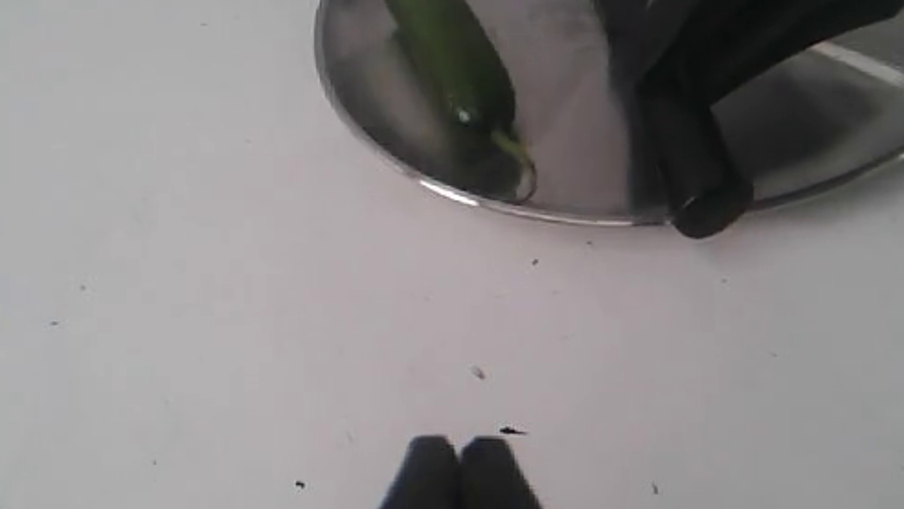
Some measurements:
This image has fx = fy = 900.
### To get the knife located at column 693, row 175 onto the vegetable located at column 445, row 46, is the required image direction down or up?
Up

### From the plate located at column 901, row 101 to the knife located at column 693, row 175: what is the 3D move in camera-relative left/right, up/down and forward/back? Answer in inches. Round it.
Left: 3 in, then down: 1 in, then back: 1 in

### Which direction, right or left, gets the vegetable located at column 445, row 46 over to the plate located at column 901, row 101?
Right

